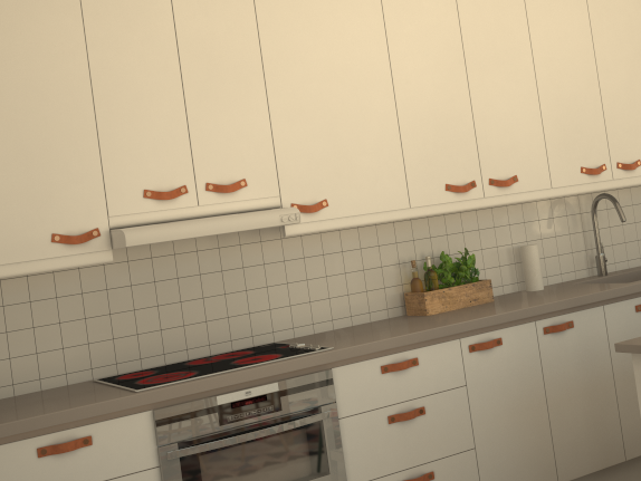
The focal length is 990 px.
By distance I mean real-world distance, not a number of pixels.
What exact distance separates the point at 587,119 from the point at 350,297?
146cm

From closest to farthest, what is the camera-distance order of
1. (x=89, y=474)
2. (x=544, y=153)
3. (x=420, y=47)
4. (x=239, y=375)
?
(x=89, y=474)
(x=239, y=375)
(x=420, y=47)
(x=544, y=153)

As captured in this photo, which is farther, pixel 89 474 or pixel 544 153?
pixel 544 153

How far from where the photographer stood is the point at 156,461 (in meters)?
3.39

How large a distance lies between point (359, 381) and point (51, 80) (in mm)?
1562

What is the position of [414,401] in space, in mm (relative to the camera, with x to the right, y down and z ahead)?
(368, 623, 3884)

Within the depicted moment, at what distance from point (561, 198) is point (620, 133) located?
0.46 meters

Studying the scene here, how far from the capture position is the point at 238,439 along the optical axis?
348 cm

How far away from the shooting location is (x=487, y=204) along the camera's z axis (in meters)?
4.39

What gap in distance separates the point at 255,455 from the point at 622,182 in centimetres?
236

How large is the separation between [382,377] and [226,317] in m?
0.73

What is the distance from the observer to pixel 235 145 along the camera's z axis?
382 centimetres

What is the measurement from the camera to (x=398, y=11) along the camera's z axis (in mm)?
4205

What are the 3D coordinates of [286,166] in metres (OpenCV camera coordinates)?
(-0.13, -0.29, 3.92)

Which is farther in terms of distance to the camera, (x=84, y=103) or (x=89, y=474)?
(x=84, y=103)

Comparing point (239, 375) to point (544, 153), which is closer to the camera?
point (239, 375)

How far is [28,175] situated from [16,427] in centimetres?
85

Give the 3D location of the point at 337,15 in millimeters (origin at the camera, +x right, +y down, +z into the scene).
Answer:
(71, -935, 4061)

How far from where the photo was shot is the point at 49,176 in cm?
348

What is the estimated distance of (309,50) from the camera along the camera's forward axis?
399 cm

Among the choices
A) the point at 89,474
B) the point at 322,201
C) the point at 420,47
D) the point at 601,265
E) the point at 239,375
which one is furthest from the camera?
the point at 601,265

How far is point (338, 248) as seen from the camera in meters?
4.39

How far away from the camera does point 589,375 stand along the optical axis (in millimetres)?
4320
